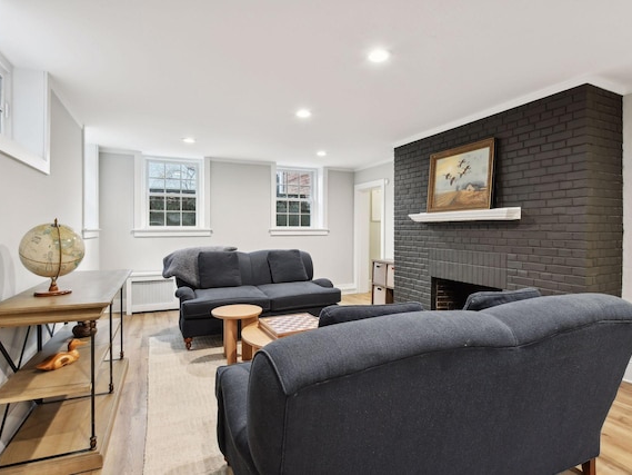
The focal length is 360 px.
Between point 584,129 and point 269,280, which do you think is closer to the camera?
point 584,129

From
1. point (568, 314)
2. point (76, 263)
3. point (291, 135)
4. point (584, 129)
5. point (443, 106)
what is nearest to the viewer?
point (568, 314)

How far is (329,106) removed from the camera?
3.42 metres

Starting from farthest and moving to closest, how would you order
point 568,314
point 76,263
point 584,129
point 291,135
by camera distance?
point 291,135
point 584,129
point 76,263
point 568,314

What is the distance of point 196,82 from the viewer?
9.38 ft

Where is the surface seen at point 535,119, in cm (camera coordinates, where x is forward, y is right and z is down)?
(312, 191, -102)

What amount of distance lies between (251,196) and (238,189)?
0.25 meters

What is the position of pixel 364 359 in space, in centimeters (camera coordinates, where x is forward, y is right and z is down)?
(98, 13, 34)

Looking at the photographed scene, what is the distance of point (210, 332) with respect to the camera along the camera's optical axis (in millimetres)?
3704

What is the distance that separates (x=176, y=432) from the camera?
2187 mm

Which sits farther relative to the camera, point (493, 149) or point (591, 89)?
point (493, 149)

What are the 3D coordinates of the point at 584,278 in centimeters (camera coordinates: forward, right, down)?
(279, 208, 32)

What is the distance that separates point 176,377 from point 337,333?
2475 millimetres

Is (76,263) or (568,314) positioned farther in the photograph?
(76,263)

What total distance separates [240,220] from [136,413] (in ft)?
12.9

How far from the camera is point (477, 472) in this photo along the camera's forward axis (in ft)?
4.33

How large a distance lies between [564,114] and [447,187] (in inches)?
49.0

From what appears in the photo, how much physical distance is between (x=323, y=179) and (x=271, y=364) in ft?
19.4

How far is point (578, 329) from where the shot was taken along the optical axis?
4.50 ft

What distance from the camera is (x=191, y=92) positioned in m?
3.07

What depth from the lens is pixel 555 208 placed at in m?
2.98

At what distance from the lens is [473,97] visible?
125 inches

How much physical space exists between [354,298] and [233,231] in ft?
8.02
